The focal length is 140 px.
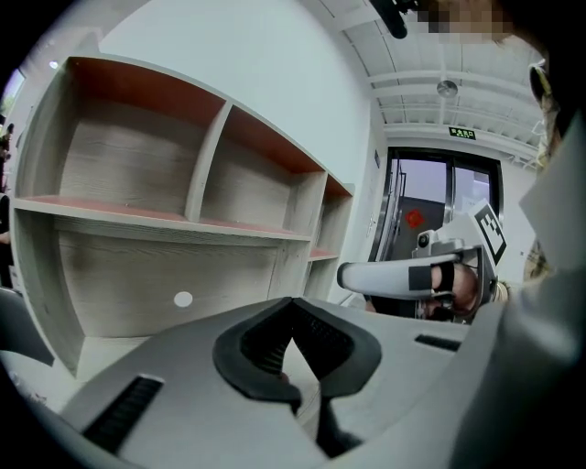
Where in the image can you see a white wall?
(274, 65)

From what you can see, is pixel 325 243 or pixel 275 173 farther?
pixel 325 243

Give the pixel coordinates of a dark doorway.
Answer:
[427,198]

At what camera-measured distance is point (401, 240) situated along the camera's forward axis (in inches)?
101.03

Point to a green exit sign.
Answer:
[461, 134]

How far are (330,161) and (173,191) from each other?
66.0 cm

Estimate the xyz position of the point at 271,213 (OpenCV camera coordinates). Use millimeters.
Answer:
(-66, -63, 438)

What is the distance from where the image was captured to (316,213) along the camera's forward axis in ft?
1.41

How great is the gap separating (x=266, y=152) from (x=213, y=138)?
189 millimetres

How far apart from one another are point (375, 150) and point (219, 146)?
1.76 meters

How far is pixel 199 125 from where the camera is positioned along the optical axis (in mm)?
223

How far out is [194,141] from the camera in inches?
9.15

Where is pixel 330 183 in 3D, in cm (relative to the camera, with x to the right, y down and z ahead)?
(15.0, -19.7, 51.7)

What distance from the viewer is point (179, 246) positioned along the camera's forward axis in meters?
0.26

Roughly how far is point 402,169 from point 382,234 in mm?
1526

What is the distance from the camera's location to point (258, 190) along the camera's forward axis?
0.39 m

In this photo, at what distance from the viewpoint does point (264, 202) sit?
0.41 metres

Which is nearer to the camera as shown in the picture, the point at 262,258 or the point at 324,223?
the point at 262,258

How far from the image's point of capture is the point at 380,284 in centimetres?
10.7

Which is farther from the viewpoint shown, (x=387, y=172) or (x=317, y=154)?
(x=387, y=172)
